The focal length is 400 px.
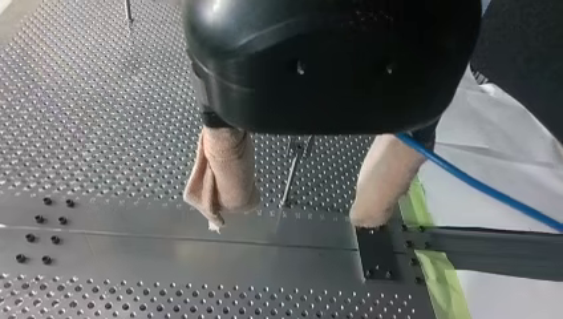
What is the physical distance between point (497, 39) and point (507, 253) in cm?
60.3

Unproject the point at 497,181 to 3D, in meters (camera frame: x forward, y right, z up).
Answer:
(0.762, 0.397, -0.018)

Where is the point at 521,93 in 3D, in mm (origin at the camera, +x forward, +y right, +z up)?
(984, 571, 190)

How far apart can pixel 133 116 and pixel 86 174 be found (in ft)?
0.479

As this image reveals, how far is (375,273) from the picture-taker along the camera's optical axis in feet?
1.875

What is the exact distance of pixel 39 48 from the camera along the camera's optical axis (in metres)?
0.791

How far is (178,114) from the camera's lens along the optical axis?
0.730 meters

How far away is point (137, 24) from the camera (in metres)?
0.907

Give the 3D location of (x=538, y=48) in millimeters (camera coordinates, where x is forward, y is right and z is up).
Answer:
(921, 575, 281)

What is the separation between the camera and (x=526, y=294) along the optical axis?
596 millimetres

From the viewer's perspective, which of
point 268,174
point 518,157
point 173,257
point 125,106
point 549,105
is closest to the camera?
point 173,257

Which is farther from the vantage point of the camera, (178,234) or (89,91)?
(89,91)

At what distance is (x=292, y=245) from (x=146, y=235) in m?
0.205

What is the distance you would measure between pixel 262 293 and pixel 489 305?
32.2cm

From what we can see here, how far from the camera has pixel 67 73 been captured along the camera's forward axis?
755 mm

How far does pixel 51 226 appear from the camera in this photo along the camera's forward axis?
0.541m

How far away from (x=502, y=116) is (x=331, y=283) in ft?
2.114

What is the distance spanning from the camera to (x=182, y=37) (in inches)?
35.53

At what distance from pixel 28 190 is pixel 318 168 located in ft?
1.442

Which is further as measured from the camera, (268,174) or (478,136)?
(478,136)

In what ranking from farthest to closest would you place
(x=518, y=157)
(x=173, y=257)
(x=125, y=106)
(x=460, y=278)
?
1. (x=518, y=157)
2. (x=125, y=106)
3. (x=460, y=278)
4. (x=173, y=257)

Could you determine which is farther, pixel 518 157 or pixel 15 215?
pixel 518 157

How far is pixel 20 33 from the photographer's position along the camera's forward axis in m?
0.811
